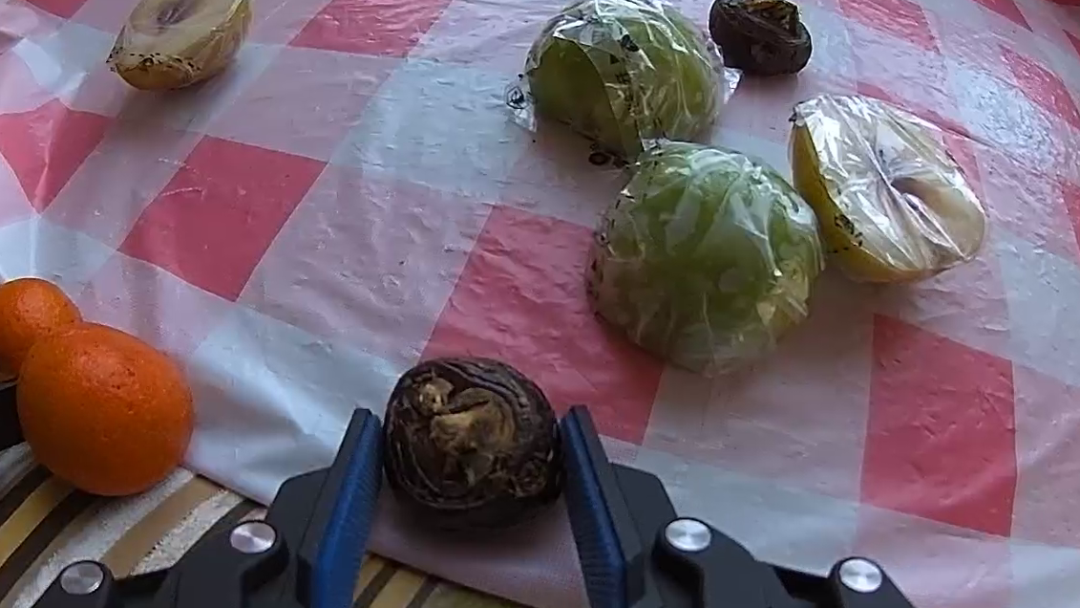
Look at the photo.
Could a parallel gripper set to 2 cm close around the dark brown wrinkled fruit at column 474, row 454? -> Nope.
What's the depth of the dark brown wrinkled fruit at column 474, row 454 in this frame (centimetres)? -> 10.8 cm.
